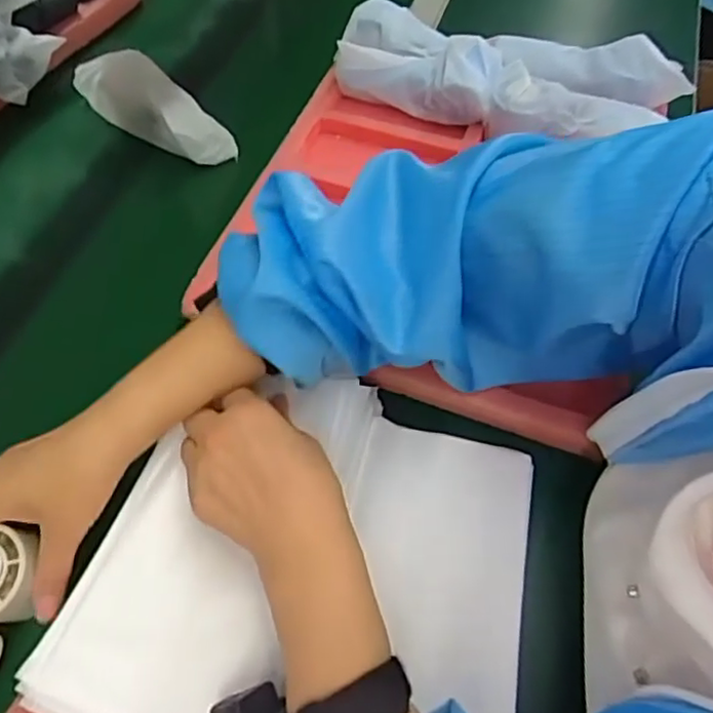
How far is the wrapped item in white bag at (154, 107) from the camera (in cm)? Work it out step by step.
Edges: (95, 57), (215, 165)
Real span ≈ 16.5 cm
Span in pixels = sqrt((215 - 95)^2 + (165 - 57)^2) = 161 px
Focal length ≈ 650 px
Distance = focal length * real span / span in pixels = 650 * 16.5 / 161 = 66.6 cm
